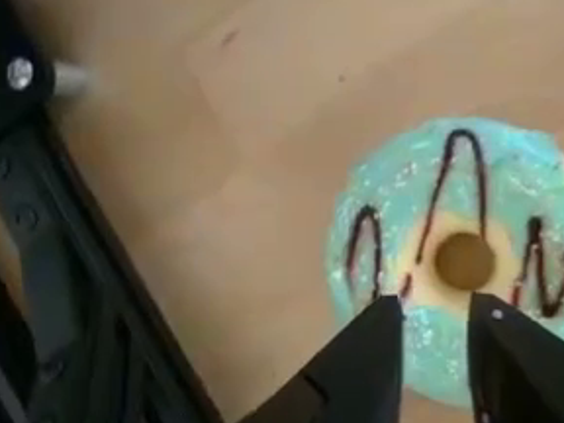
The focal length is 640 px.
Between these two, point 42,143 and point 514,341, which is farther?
point 42,143

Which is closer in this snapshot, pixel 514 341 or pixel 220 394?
pixel 514 341

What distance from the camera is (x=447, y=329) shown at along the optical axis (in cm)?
17.0

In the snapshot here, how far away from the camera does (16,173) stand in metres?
0.231

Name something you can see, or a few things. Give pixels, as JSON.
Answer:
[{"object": "green donut", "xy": [470, 259]}]

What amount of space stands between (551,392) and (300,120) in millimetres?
160

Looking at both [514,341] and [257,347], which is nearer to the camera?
[514,341]

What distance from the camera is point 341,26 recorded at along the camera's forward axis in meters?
0.208

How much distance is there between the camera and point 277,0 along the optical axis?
8.47 inches

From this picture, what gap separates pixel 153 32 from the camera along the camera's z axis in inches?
9.17

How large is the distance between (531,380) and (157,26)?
0.648 feet

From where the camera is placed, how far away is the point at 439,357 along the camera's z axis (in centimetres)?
17.2

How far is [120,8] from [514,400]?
20.8 centimetres

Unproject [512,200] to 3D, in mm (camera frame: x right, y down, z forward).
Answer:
(62, -3, 165)

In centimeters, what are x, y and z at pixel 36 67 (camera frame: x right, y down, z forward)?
(-8.1, -4.8, 22.2)

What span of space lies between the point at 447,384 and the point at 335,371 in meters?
0.111

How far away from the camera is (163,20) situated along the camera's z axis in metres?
0.231

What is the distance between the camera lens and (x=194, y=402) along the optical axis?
0.229 m
